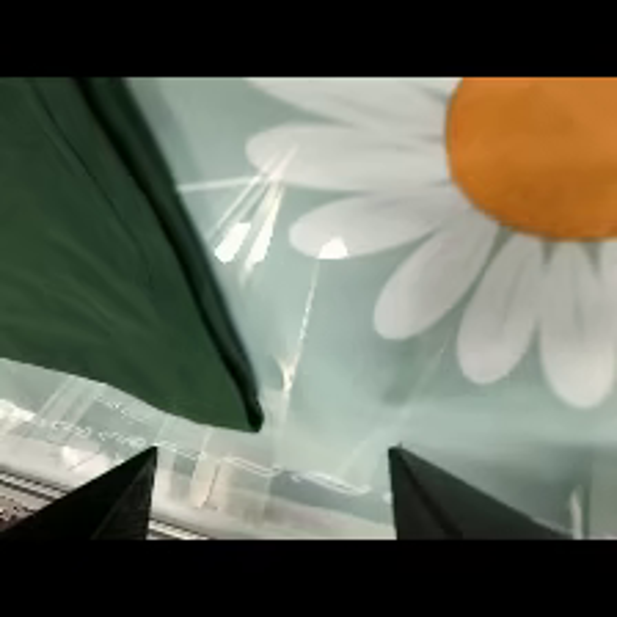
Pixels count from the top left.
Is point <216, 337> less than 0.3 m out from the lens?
yes
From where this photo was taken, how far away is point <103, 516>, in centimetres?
About 14.6 cm.
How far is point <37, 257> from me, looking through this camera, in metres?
0.187 m or so.
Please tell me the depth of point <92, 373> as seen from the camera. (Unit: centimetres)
Estimated at 23.4 cm.
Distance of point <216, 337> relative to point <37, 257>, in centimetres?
~6.0 cm
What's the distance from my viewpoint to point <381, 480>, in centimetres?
Around 19.6 cm.
